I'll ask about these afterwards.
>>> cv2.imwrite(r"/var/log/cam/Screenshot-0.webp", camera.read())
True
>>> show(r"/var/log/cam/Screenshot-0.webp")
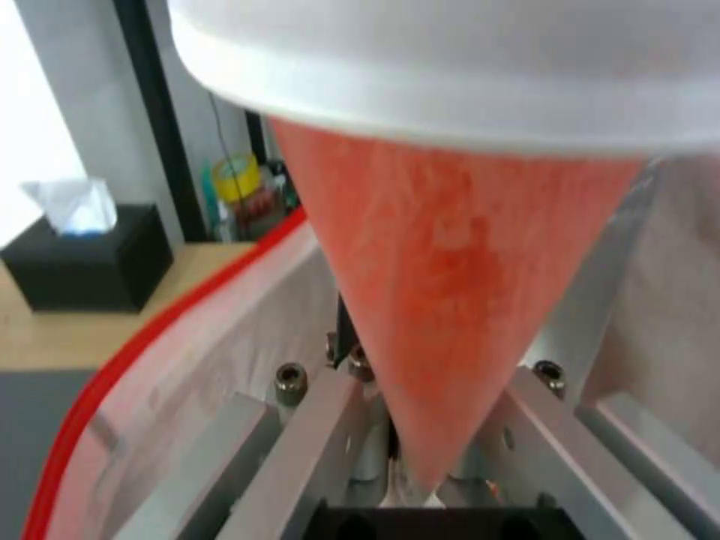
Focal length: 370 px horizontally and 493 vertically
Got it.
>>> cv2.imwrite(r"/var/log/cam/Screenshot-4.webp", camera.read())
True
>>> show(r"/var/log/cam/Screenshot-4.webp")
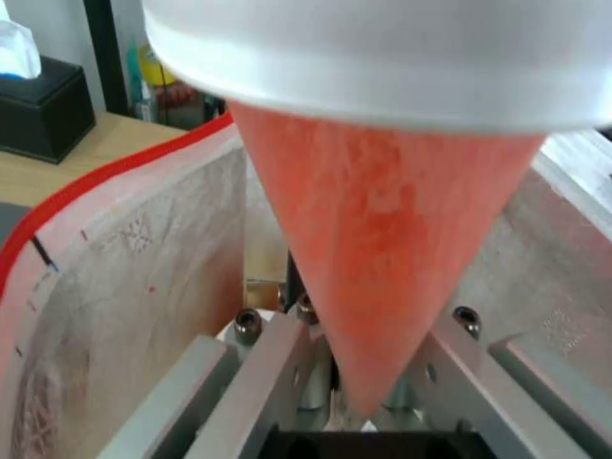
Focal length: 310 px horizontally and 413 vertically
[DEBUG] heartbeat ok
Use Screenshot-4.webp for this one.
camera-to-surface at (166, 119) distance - 909 mm
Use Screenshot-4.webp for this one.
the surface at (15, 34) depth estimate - 497 mm
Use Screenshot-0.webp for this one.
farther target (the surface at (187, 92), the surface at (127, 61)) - the surface at (187, 92)
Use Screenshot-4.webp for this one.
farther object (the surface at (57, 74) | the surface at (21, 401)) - the surface at (57, 74)
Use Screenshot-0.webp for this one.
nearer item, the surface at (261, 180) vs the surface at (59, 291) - the surface at (59, 291)
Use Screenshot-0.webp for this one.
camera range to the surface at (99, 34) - 676 mm
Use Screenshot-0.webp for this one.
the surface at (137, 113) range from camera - 774 mm
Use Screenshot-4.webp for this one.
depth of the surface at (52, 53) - 690 mm
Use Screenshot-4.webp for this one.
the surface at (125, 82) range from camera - 859 mm
